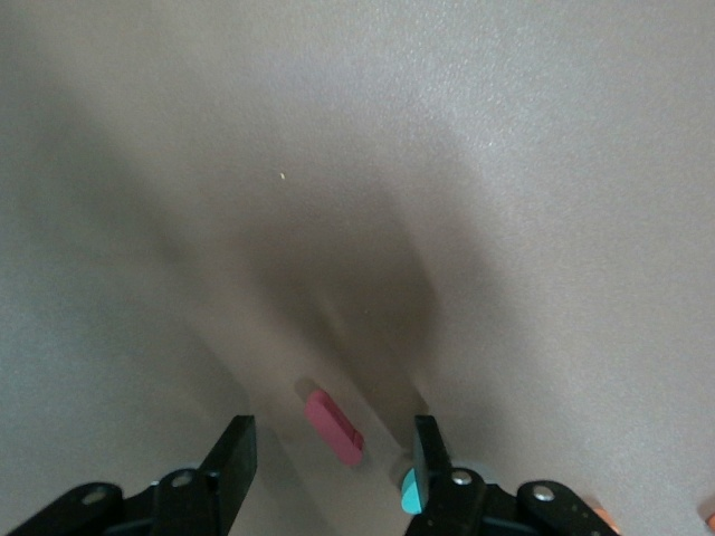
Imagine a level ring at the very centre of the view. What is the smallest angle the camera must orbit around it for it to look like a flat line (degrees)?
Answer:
75
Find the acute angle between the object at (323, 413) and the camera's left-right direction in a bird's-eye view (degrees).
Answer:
55
